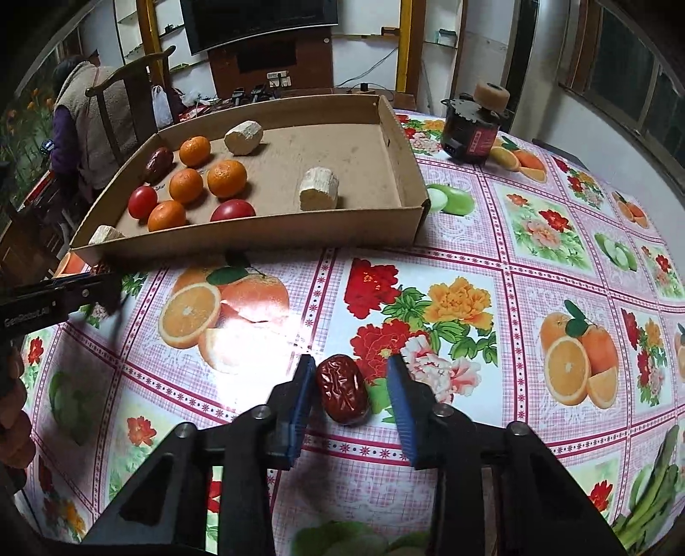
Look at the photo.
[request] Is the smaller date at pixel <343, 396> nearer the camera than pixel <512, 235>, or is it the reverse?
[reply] It looks like the smaller date at pixel <343, 396> is nearer.
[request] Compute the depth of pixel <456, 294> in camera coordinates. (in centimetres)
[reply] Somewhere near 14.9 cm.
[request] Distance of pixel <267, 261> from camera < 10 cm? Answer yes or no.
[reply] No.
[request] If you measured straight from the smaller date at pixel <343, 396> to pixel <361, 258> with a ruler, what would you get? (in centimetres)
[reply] Best guess: 8.9 cm.
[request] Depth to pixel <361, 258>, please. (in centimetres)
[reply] Approximately 16.4 cm.
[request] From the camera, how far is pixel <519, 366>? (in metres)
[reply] The camera is 0.123 m from pixel <519, 366>.
